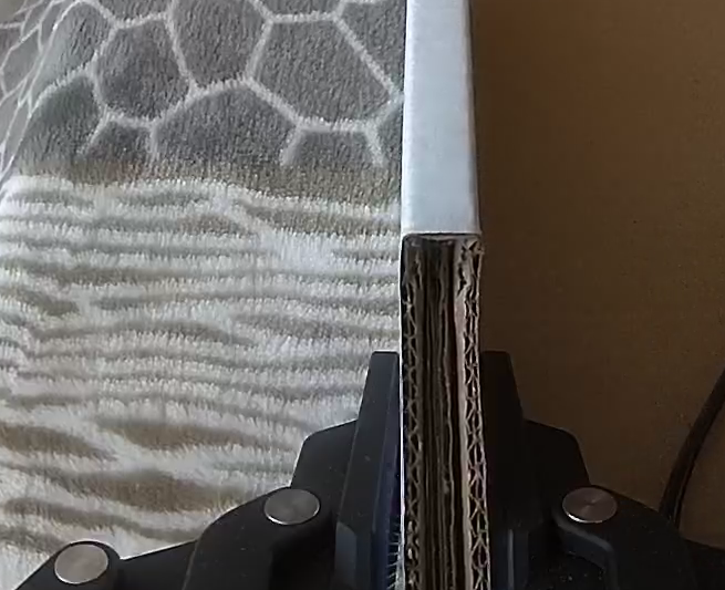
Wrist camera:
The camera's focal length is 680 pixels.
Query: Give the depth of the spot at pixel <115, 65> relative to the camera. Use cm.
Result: 17.0 cm from the camera.
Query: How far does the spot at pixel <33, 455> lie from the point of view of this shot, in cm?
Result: It's roughly 13.3 cm from the lens.
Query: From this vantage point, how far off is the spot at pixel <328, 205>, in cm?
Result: 15.1 cm or so.
